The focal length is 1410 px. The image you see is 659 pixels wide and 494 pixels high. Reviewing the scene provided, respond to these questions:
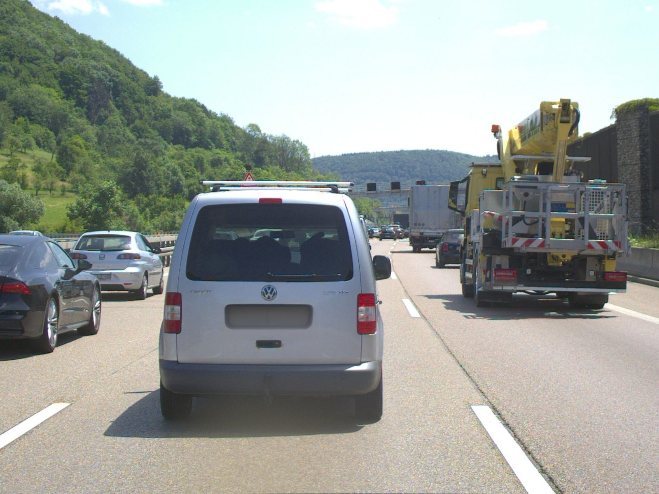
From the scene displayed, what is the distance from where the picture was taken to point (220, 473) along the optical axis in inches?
350

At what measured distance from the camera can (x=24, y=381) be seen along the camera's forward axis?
14.1 meters

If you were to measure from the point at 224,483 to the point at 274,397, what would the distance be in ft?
5.27

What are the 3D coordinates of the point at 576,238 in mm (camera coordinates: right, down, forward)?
(4301, -140, 24538)

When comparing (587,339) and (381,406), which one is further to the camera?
(587,339)

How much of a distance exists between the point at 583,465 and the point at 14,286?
8.50 metres

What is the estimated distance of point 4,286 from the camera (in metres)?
15.7

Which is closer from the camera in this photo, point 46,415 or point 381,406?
point 381,406

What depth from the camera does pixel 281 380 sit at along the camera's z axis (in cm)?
1014

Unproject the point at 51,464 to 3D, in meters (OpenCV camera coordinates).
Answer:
(-1.80, 1.40, 9.19)

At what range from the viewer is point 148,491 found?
825cm

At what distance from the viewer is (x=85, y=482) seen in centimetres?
853

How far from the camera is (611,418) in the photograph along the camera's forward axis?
11.4 m

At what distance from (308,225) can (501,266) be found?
14.0 m

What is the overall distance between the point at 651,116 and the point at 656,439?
43.9m

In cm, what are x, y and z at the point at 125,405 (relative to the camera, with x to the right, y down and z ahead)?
(-176, 136, 1220)

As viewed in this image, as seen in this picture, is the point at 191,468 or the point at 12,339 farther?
the point at 12,339

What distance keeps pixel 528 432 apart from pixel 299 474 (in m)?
2.39

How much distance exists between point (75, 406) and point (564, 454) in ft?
15.6

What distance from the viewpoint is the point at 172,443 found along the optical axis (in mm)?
10183

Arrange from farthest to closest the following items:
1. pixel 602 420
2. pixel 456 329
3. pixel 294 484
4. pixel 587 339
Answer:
pixel 456 329 > pixel 587 339 > pixel 602 420 > pixel 294 484

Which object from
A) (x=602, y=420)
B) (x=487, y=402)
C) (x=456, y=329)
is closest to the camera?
(x=602, y=420)

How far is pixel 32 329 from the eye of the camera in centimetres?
1590
